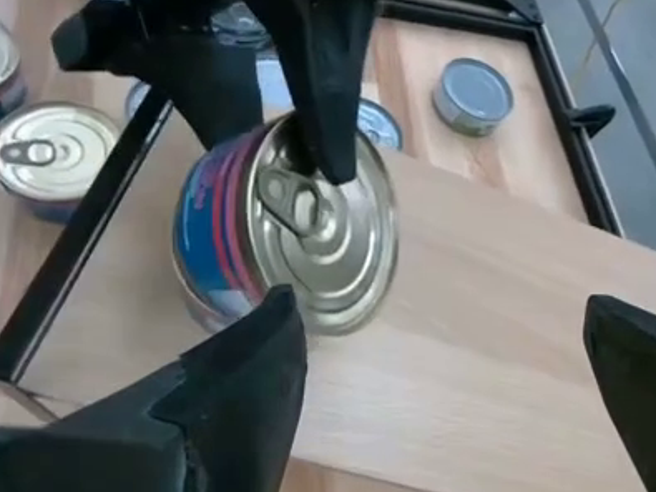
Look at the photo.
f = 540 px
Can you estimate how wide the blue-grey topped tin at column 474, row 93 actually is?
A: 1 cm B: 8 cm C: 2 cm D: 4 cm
B

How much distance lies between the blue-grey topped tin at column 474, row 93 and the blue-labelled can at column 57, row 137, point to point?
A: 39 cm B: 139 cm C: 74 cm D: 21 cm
A

